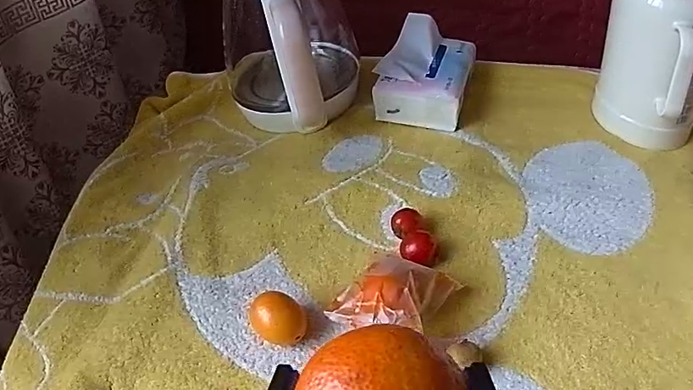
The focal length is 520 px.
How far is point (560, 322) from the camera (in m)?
0.38
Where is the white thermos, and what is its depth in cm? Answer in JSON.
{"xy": [662, 25], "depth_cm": 41.9}
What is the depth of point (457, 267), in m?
0.42
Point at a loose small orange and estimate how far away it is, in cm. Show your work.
Pixel: (278, 315)
Endpoints: (255, 296), (299, 341)
Apparent span = sqrt((299 - 255)^2 + (341 - 296)^2) = 63 px
Actual span ≈ 4.6 cm
Depth = focal length * actual span / apparent span = 520 * 4.6 / 63 = 38.0 cm
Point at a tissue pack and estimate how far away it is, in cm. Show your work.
Pixel: (424, 85)
Endpoints: (381, 62), (467, 83)
Apparent span = sqrt((467 - 381)^2 + (83 - 62)^2) = 89 px
Actual span ≈ 9.6 cm
Depth = focal length * actual span / apparent span = 520 * 9.6 / 89 = 56.1 cm
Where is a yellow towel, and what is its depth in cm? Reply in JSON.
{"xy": [598, 280], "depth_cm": 40.3}
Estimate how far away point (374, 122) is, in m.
0.57
